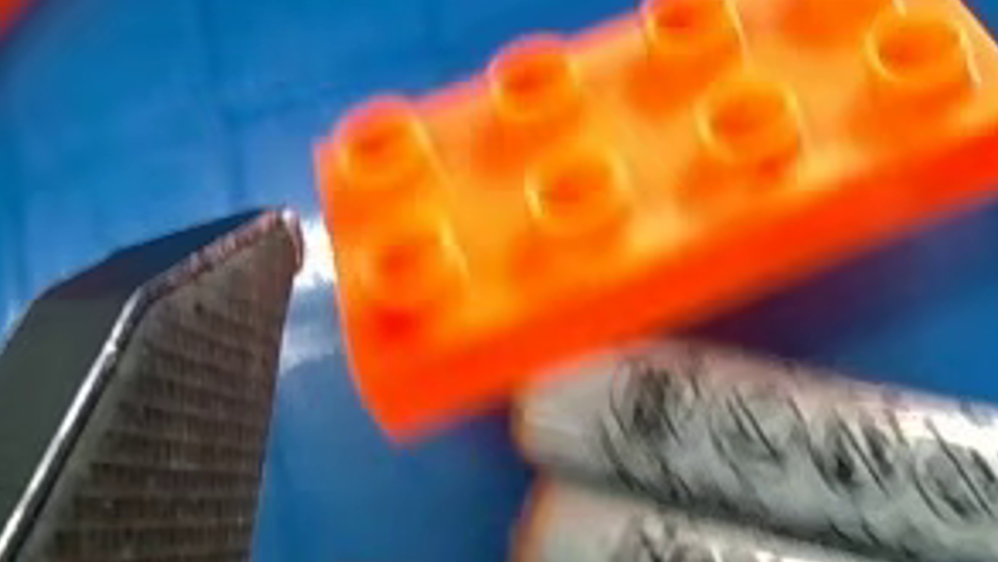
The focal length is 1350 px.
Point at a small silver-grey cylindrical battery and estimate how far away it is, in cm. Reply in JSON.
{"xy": [945, 485], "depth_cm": 11.5}
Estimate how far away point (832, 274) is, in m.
0.13
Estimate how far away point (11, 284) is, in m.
0.15
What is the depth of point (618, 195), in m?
0.12
